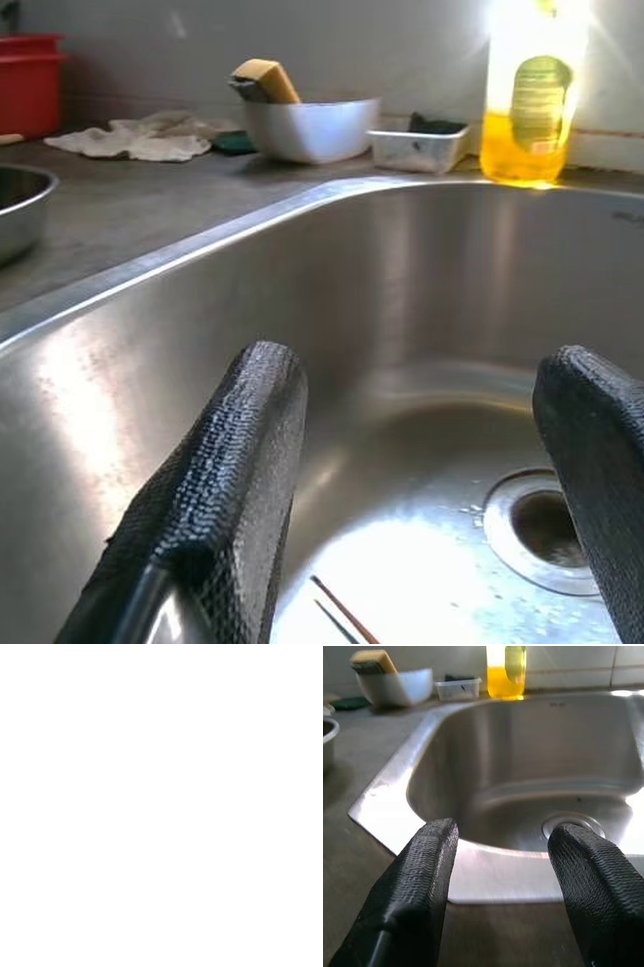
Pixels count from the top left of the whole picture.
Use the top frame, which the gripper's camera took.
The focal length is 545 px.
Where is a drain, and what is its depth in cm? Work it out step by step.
Position in the image: (543, 529)
Endpoints: (510, 476), (552, 591)
Size in the image = √((552 − 510)² + (591 − 476)²) = 122 px
Physical size ≈ 8.9 cm
Depth = focal length × physical size / size in the image = 545 × 8.9 / 122 = 39.8 cm
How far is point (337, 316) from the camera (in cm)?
42.0
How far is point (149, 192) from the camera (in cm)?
41.7
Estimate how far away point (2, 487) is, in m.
0.205
